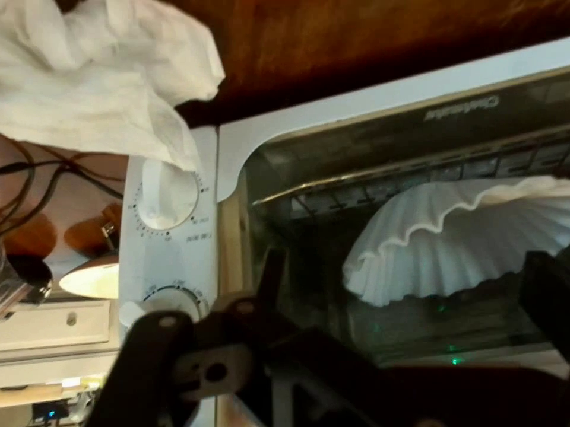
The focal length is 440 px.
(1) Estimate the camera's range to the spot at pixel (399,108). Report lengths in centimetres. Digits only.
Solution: 24.7
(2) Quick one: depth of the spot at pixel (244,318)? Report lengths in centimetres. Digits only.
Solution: 11.0
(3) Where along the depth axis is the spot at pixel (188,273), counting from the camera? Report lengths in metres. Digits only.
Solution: 0.245
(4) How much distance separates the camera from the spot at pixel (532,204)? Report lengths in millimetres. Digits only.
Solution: 279
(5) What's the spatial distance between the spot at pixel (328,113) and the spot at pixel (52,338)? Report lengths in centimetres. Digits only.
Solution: 160.6
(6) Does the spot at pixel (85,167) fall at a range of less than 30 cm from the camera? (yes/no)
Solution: No
